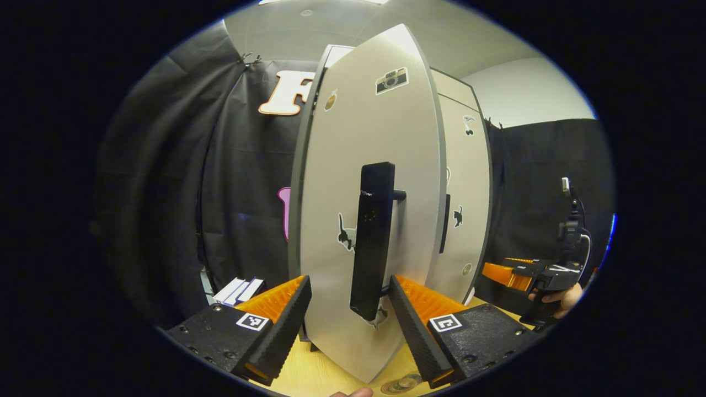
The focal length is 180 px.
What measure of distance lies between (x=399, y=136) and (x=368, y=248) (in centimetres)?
11.6

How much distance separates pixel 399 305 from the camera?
0.336 ft

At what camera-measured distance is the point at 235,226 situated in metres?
0.577

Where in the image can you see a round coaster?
(402, 384)

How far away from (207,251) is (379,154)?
0.719 m

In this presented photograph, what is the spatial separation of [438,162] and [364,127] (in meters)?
0.107

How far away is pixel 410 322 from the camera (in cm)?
7.5

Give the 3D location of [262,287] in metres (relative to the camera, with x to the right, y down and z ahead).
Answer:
(-0.278, 0.306, 0.439)

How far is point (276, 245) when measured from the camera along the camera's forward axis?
637 mm

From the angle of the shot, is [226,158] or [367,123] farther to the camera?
[226,158]

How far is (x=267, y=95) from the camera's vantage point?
0.581 meters

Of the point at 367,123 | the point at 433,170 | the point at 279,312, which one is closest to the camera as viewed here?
the point at 279,312

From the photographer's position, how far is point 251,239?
1.975ft

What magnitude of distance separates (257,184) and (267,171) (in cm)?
6.7

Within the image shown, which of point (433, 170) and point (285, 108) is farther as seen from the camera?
point (285, 108)

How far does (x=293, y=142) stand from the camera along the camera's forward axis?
0.637 m

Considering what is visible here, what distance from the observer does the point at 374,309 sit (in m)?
0.122

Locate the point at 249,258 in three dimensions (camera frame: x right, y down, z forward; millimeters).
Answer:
(-420, 265, 598)
